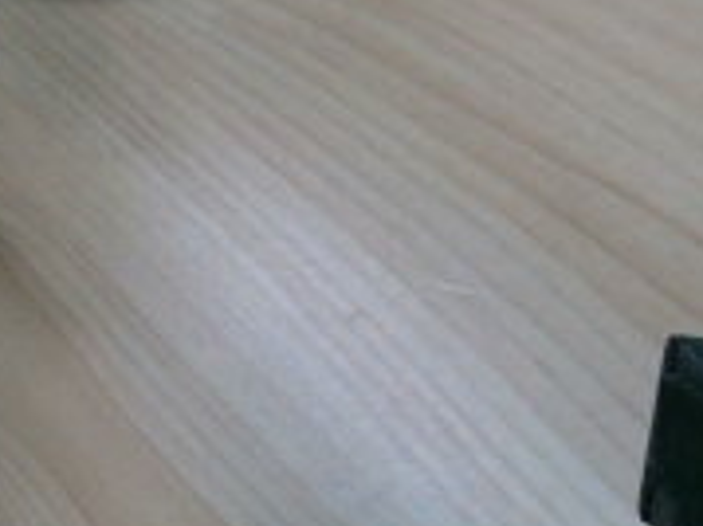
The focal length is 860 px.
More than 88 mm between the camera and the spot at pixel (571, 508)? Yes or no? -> yes
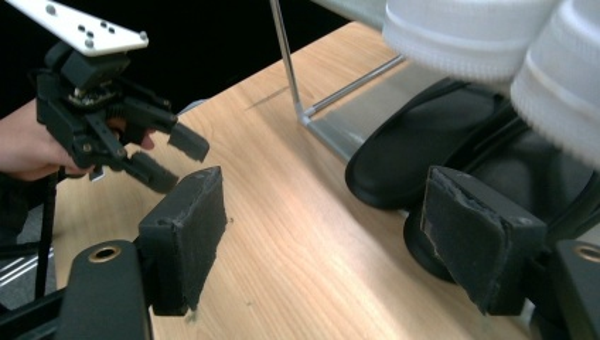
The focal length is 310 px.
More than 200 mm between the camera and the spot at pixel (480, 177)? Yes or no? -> yes
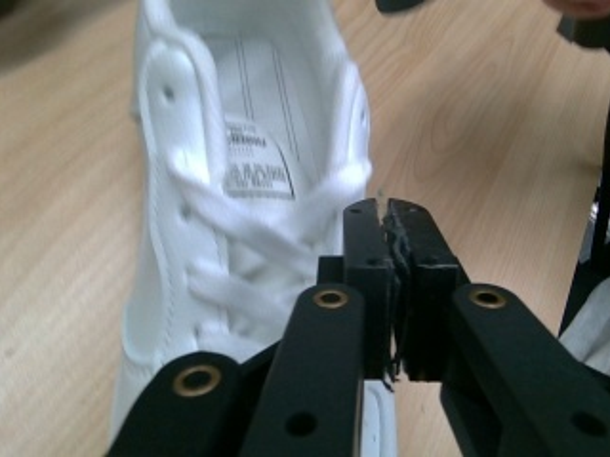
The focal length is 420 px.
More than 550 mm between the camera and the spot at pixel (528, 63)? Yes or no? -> no
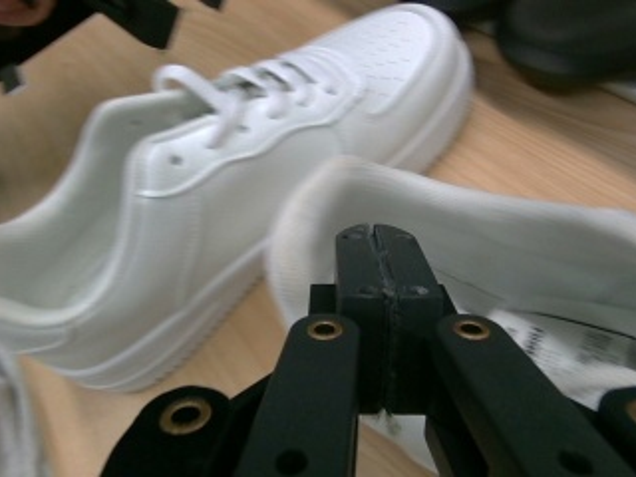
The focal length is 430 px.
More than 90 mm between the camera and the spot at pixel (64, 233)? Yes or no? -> yes
